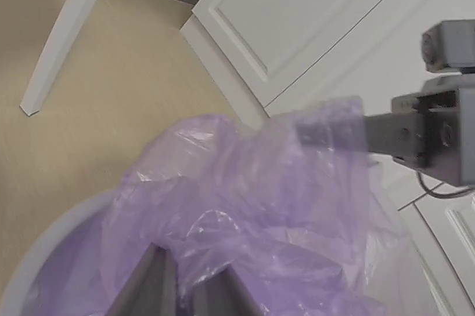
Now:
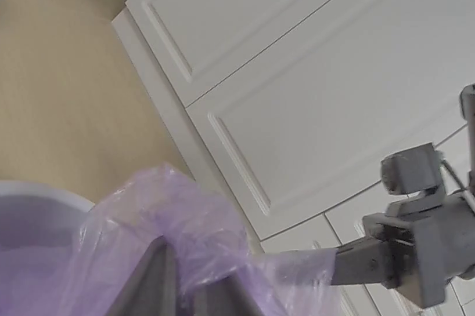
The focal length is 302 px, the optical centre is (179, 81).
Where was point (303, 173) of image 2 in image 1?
[391, 163]
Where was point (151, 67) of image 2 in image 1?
[227, 71]
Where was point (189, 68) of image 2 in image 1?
[265, 68]
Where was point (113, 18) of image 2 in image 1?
[181, 27]
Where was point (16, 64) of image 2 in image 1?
[100, 80]
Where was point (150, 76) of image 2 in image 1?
[226, 80]
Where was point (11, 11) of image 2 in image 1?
[88, 30]
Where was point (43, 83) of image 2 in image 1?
[127, 96]
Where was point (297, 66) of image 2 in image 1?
[375, 54]
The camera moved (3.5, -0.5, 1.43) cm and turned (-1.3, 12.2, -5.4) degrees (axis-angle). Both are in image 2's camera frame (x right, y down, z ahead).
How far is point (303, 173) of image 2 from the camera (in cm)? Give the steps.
Same point in image 1: (391, 163)
Lens distortion: too large to triangulate
Depth by eye ≈ 65.2 cm
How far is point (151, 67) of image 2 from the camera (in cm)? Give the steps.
Same point in image 1: (227, 71)
Lens distortion: small
Corrected for the turn = (227, 71) rotated by (1.3, -12.2, 5.4) degrees = (163, 66)
Parallax in x = 163 − 151 = 12 px
Pixels from centre = 163 − 179 = -16 px
Depth = (focal length × move right − pixels from centre × move ahead) / parallax = (302 × 3.5 − (-16) × 1.43) / 12 = (1057 − (-22.88)) / 12 = 1079.88 / 12 = 90.0 cm
